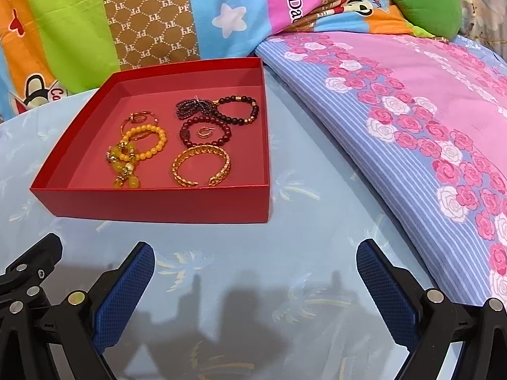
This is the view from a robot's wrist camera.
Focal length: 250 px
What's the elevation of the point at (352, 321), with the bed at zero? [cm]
0.0 cm
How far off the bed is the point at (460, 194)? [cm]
3.4 cm
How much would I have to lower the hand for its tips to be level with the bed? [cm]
6.3 cm
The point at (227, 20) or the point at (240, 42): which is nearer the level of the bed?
the point at (240, 42)
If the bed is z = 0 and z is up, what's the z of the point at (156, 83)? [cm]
2.0 cm
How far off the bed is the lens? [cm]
18.3 cm
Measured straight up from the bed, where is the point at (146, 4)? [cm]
14.3 cm
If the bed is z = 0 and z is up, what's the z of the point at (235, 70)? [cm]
2.8 cm
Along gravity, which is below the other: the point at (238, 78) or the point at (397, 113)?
the point at (238, 78)
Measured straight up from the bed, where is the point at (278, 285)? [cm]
0.0 cm
